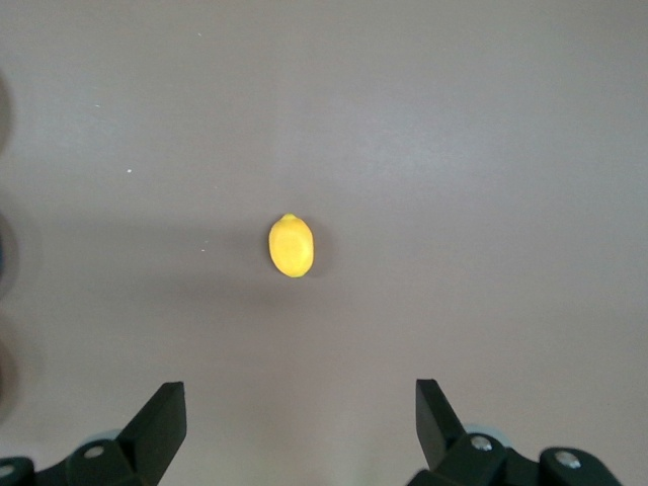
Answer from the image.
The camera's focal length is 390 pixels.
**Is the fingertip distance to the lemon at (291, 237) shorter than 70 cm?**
yep

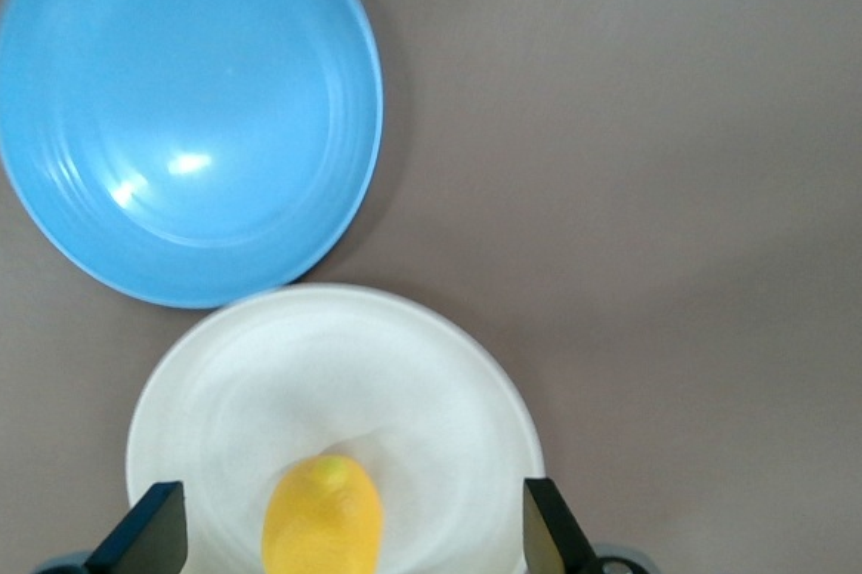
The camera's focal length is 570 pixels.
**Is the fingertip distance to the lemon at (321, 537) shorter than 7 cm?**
nope

